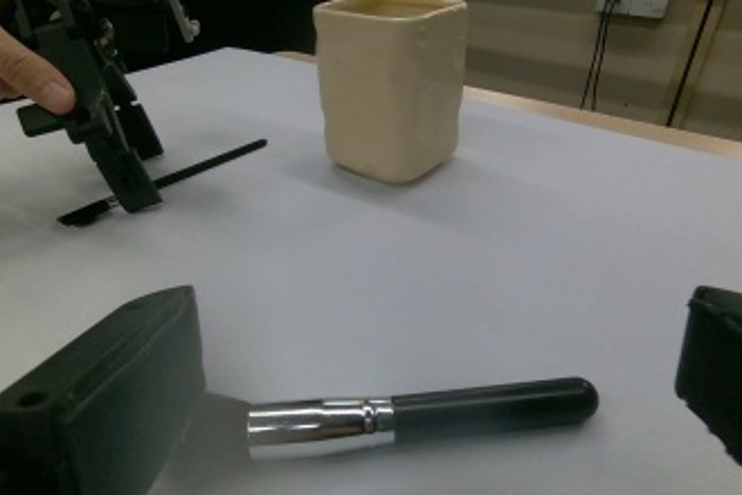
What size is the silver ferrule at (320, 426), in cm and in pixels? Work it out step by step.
Actual size ≈ 5.1 cm
Edge pixels: (247, 433), (393, 421)
Apparent size = √((393 - 247)² + (433 - 421)²) = 146 px
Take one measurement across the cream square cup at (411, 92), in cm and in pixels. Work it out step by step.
Actual size ≈ 9.7 cm
Edge pixels: (320, 92), (462, 92)
Apparent size = 462 - 320 = 142 px
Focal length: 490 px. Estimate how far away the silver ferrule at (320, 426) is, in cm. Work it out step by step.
Distance from the camera = focal length × actual size / apparent size = 490 × 5.1 / 146 = 17.1 cm
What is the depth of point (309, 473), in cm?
17.3
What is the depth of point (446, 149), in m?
0.36
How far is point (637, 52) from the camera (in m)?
1.31
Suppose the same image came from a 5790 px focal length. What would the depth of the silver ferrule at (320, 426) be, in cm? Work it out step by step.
Distance from the camera = focal length × actual size / apparent size = 5790 × 5.1 / 146 = 202.3 cm
